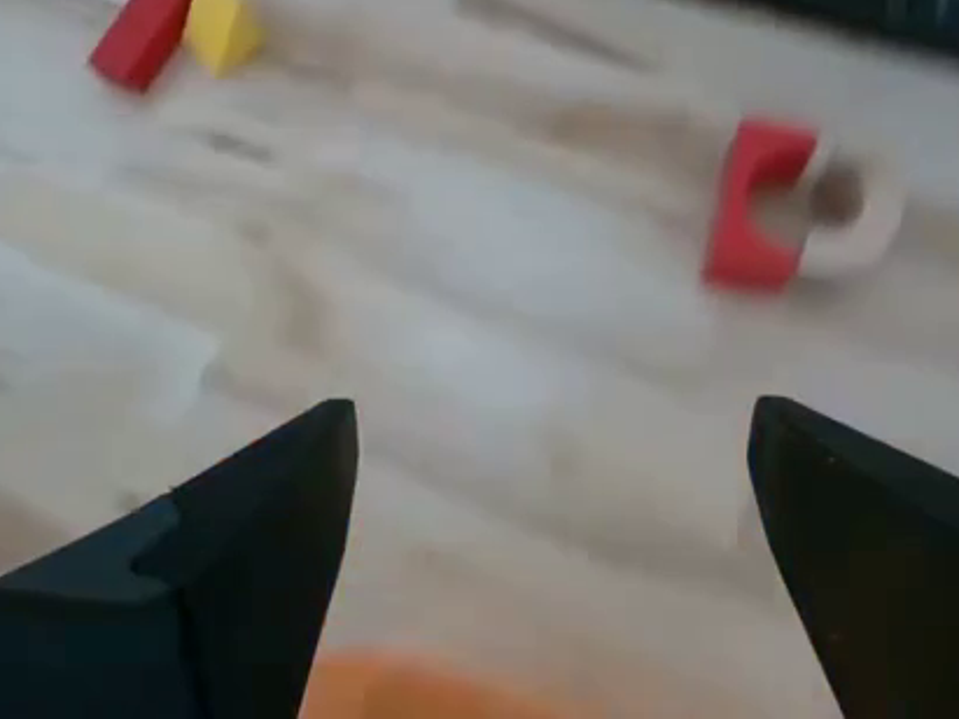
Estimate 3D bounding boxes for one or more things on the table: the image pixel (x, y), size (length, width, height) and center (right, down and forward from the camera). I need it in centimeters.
1. white ring: [827, 253]; [6.3, 2.6, 3.0]; [14.5, -4.9, 29.3] cm
2. red arch block: [761, 155]; [6.3, 3.2, 3.3]; [10.8, -5.7, 29.7] cm

